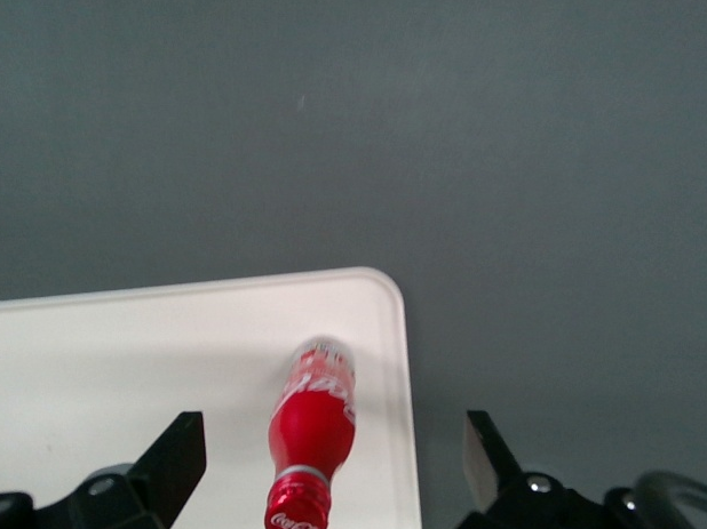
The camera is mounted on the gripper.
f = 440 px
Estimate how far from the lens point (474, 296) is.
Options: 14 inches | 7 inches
14 inches
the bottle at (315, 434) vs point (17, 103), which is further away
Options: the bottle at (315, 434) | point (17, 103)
point (17, 103)
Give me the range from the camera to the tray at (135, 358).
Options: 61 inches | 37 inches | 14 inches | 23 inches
14 inches
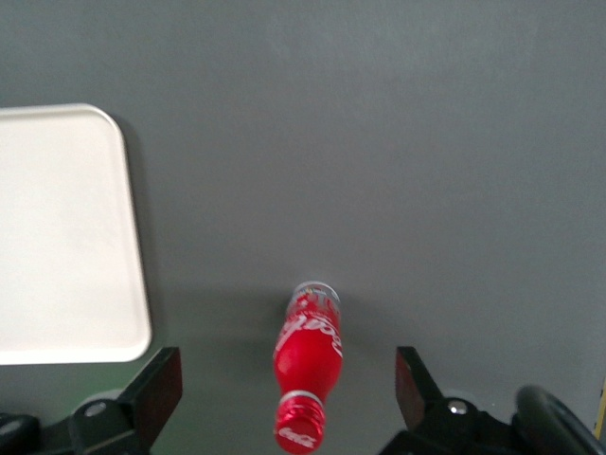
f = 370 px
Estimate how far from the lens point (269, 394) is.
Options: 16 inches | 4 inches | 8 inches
16 inches
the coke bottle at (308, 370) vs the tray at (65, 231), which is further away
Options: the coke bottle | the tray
the tray
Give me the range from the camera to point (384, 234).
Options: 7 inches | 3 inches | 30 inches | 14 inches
14 inches
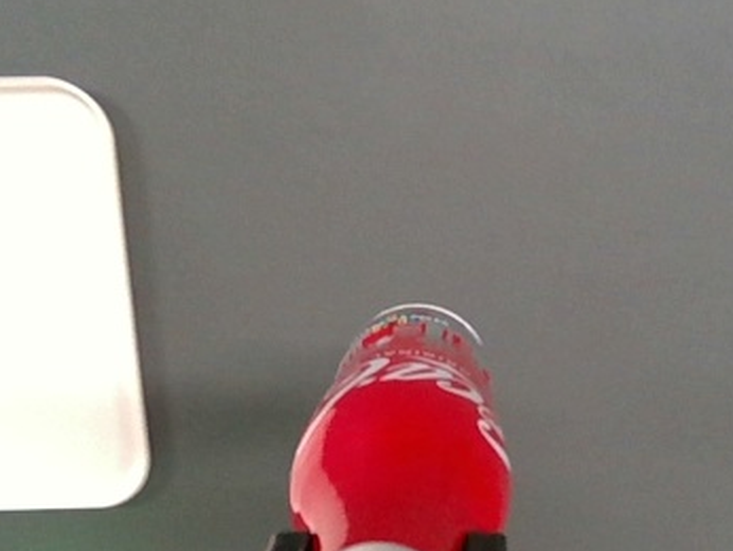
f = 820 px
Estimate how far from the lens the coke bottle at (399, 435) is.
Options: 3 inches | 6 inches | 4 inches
6 inches
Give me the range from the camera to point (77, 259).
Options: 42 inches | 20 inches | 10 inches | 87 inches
20 inches
